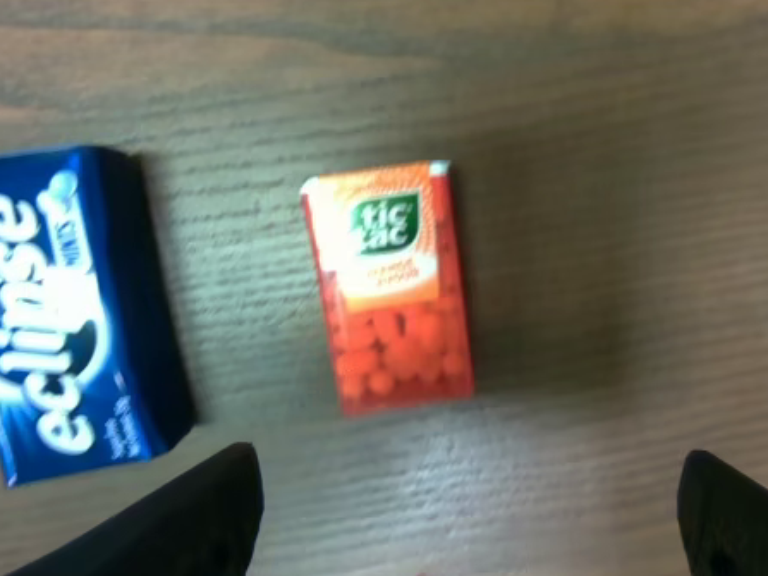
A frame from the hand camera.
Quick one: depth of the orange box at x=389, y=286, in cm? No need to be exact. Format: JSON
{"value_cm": 14}
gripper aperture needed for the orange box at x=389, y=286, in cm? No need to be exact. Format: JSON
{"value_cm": 4}
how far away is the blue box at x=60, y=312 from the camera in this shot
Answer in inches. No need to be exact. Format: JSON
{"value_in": 5}
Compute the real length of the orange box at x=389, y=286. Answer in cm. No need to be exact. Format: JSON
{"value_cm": 6}
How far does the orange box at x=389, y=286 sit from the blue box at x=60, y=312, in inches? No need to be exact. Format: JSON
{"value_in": 3}
